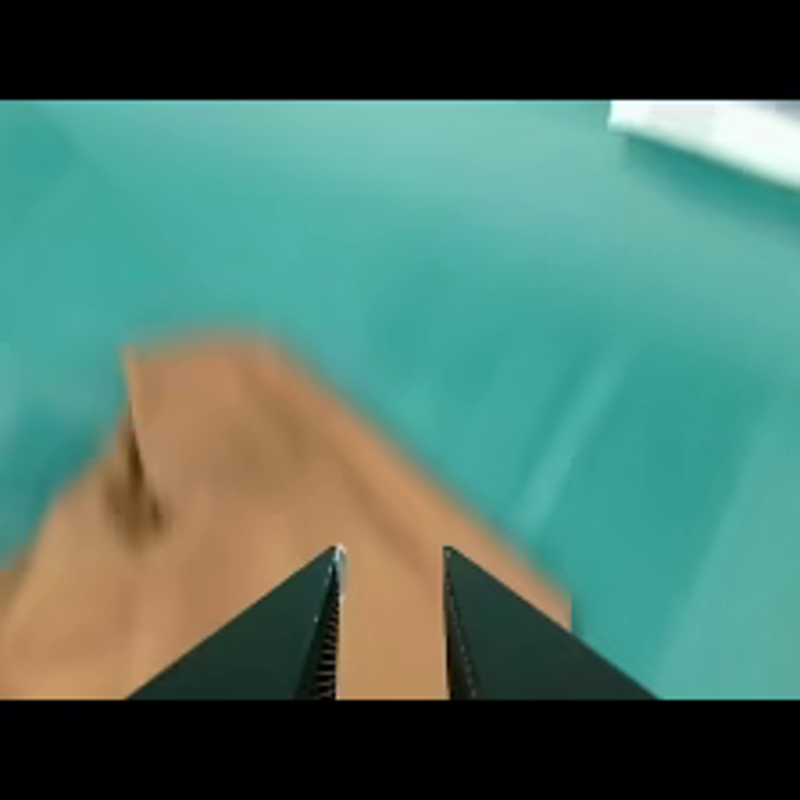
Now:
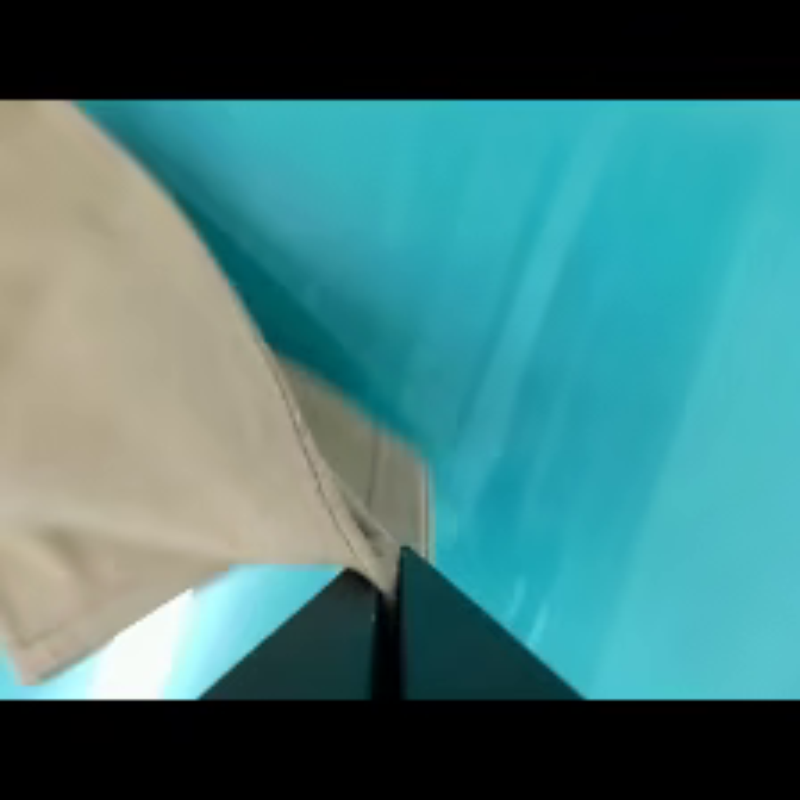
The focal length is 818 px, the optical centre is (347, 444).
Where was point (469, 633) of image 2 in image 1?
on the gripper
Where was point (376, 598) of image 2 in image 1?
on the gripper
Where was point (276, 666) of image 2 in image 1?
on the gripper
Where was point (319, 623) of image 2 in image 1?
on the gripper
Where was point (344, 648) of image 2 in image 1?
on the gripper
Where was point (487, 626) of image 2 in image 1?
on the gripper
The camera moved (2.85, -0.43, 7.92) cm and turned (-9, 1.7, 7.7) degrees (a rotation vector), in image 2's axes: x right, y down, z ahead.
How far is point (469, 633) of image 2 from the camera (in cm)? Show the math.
In image 1: it moves with the camera, so can't triangulate
Depth ~ 12.3 cm
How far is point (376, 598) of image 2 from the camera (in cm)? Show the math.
In image 1: it moves with the camera, so can't triangulate
Depth ~ 14.1 cm
